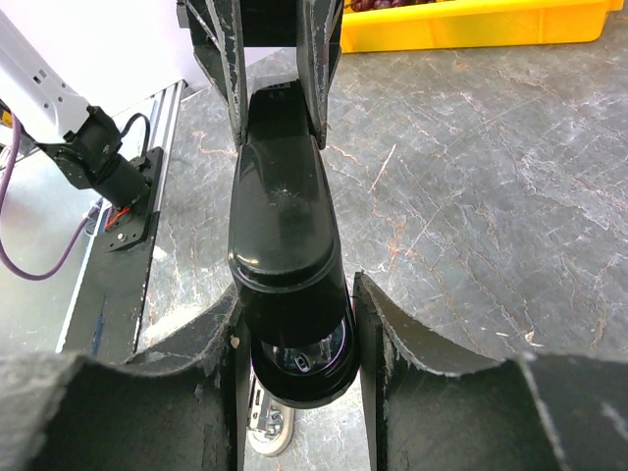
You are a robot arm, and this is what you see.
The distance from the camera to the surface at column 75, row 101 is 0.453 m.
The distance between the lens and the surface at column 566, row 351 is 0.255 m.
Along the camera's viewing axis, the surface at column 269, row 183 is 0.110 m out.
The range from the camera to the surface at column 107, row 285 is 0.498 m.
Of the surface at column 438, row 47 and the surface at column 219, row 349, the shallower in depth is the surface at column 219, row 349.
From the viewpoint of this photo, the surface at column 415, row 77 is 0.476 m away.
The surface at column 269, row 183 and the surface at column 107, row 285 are 0.472 m apart.
